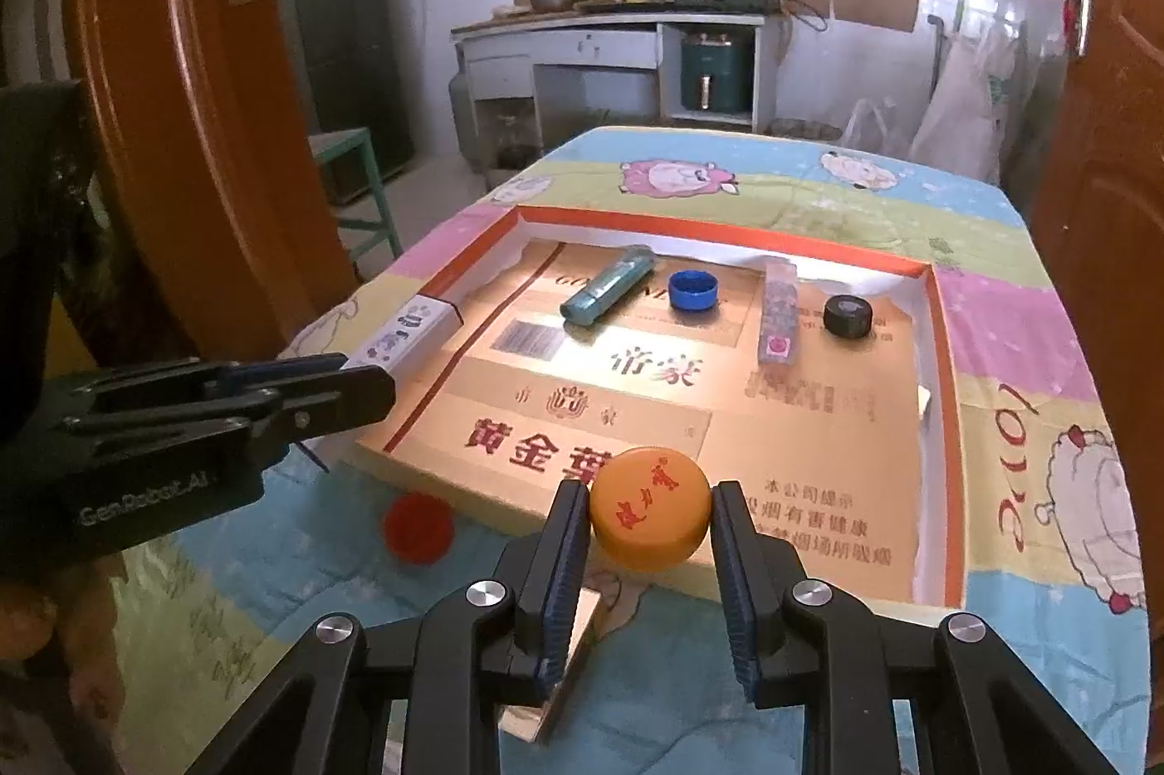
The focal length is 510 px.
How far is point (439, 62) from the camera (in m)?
2.234
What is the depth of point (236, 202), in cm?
23.8
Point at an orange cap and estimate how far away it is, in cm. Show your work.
Position in the image: (652, 496)
Opposite edges: (650, 446), (650, 571)
Apparent span = 571 - 446 = 125 px
Physical span ≈ 3.0 cm
Depth = focal length * physical span / apparent span = 510 * 3.0 / 125 = 12.2 cm
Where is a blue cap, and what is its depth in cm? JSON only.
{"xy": [693, 290], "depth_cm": 32.0}
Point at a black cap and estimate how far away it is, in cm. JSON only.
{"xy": [845, 313], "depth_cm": 27.9}
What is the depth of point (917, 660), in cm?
6.1
